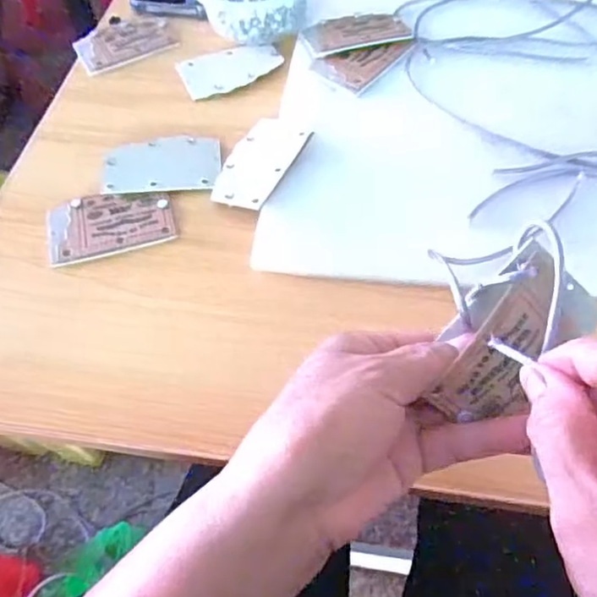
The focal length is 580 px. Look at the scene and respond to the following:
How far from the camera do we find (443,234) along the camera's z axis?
15.04 inches

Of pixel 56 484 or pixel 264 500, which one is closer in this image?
pixel 264 500

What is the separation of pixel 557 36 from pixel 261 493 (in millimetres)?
455

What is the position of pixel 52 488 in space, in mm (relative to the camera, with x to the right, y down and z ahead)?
(-422, 326, 1005)

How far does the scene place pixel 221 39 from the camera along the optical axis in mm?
519

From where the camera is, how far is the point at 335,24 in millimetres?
503

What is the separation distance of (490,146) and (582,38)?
157 mm

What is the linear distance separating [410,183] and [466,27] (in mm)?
188

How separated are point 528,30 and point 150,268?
0.370 m

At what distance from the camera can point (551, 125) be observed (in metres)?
0.424

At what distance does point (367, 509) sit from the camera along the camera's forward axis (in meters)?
0.229

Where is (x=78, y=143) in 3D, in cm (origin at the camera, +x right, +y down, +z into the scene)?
(-16.7, -11.8, 44.3)

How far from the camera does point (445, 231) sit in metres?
0.382

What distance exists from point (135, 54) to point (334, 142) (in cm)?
22.2

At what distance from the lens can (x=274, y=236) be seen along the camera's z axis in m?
0.383

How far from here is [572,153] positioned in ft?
1.345

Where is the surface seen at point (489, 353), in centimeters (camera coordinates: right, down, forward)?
(8.1, 2.3, 24.8)

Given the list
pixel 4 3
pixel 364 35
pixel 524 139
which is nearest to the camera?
pixel 524 139

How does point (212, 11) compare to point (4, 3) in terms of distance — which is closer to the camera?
point (212, 11)

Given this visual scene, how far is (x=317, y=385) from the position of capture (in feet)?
0.750

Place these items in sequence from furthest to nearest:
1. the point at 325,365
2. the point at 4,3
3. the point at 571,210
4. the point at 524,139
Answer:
the point at 4,3
the point at 524,139
the point at 571,210
the point at 325,365

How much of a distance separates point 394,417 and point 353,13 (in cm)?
40.5

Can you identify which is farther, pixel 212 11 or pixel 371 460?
pixel 212 11
